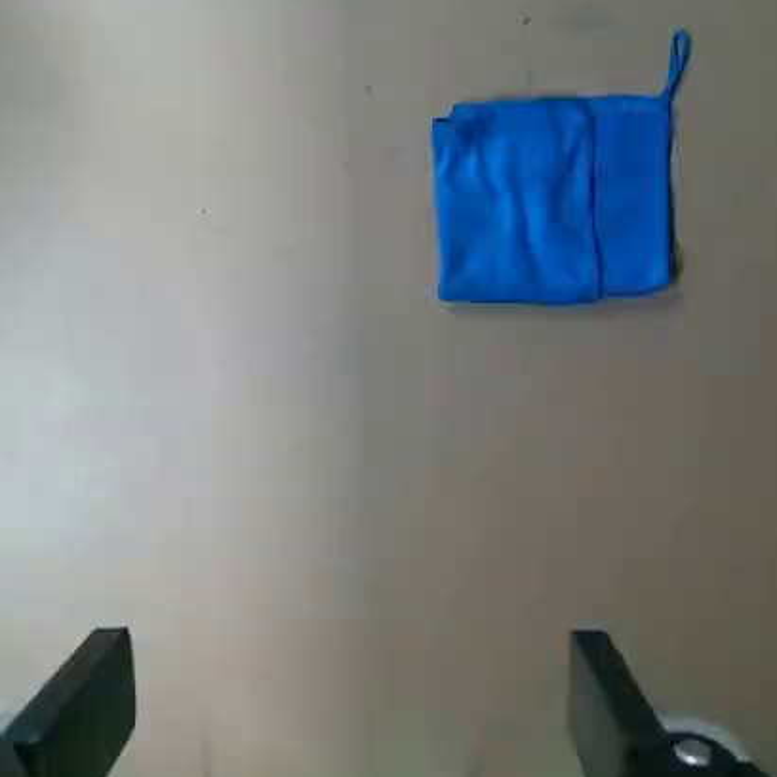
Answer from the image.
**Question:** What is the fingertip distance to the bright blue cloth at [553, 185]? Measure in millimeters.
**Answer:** 445 mm

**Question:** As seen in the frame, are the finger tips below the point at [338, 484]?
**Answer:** yes

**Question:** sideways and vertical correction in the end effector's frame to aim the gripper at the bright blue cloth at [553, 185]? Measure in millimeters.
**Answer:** right by 121 mm, then up by 150 mm

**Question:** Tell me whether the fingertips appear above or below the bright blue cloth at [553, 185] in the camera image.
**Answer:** below

